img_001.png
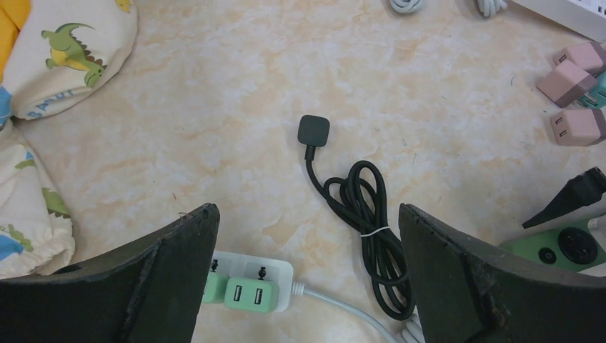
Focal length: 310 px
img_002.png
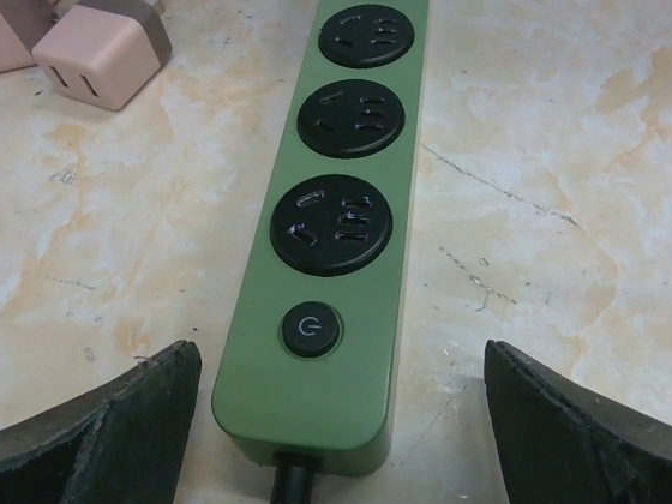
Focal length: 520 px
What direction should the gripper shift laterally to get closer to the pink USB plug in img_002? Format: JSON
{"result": "left"}
